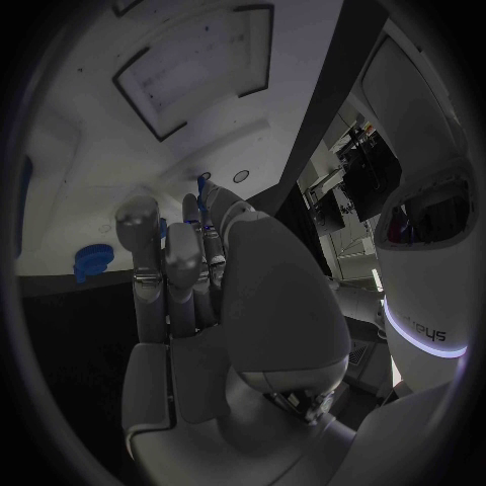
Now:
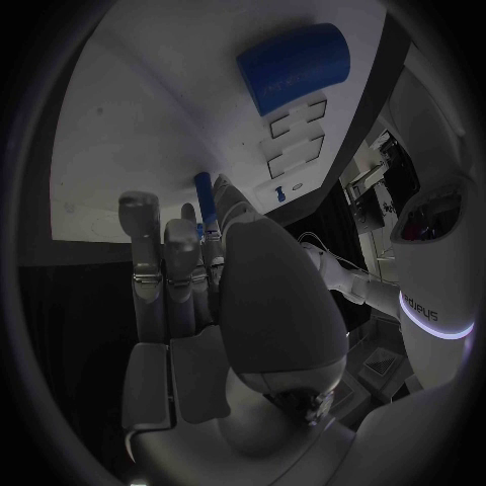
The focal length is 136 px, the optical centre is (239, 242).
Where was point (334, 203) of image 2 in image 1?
[292, 207]
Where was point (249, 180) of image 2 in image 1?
[136, 160]
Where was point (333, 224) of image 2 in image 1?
[292, 228]
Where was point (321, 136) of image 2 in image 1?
[269, 17]
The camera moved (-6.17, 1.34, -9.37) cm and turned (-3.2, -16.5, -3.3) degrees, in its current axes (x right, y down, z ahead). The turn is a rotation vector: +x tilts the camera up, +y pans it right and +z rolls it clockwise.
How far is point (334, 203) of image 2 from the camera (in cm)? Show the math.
Same point in image 1: (292, 207)
Lens distortion: too large to triangulate
Depth by eye ~ 123.6 cm
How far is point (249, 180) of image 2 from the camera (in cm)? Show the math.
Same point in image 1: (136, 160)
Lens distortion: too large to triangulate
Depth by eye ~ 18.4 cm
